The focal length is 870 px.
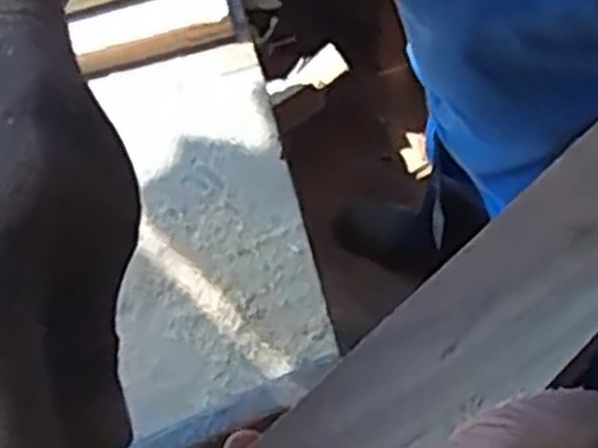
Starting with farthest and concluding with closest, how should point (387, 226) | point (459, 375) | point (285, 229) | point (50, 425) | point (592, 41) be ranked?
point (387, 226) → point (285, 229) → point (592, 41) → point (459, 375) → point (50, 425)

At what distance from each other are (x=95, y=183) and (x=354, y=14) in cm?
131.6

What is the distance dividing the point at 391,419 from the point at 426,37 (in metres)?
0.201

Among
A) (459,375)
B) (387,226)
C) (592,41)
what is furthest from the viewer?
(387,226)

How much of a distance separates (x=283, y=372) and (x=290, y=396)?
0.144 feet

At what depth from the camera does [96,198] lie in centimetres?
23.4

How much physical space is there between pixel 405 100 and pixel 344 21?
174 millimetres

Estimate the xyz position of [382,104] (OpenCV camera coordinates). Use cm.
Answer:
(14.4, -20.4, 150.0)

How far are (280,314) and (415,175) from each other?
0.821m

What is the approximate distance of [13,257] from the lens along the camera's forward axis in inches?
8.41

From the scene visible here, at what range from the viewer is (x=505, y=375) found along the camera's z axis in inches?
10.02

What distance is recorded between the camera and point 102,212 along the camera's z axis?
9.31 inches

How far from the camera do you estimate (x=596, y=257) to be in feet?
0.904

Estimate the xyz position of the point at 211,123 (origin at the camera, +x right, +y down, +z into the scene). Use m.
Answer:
(-0.080, -0.092, 0.818)

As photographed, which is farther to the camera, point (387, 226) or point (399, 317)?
point (387, 226)

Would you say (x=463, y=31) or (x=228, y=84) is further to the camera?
(x=228, y=84)

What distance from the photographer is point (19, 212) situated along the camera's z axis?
0.705 ft

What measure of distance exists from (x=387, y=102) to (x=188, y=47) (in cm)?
71.7

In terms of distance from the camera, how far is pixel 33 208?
217 millimetres

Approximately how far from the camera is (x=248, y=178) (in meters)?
0.795

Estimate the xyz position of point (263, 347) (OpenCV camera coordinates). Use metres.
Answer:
(-0.029, 0.104, 0.724)

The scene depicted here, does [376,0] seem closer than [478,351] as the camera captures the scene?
No

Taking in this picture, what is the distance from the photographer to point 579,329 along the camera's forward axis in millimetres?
262
